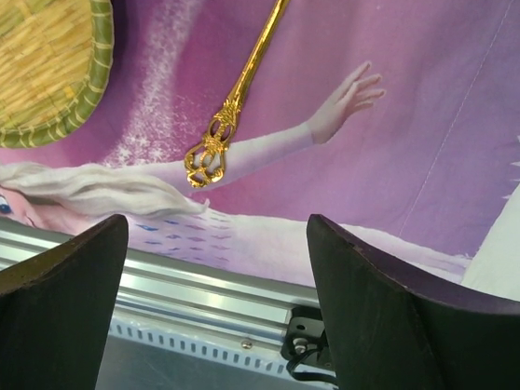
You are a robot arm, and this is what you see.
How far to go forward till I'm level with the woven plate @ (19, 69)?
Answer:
Around 9 cm to go.
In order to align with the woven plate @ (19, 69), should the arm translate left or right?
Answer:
Left.
